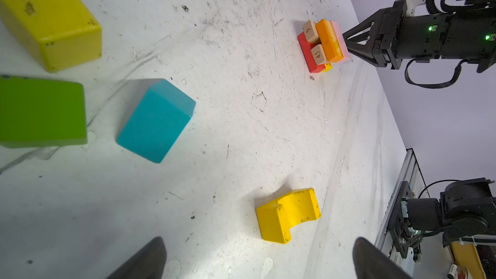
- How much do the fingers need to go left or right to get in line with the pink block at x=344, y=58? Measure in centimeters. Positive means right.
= 14.0
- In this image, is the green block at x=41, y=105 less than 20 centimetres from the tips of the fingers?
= Yes.
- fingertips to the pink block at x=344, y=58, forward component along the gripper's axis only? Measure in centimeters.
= 26.7
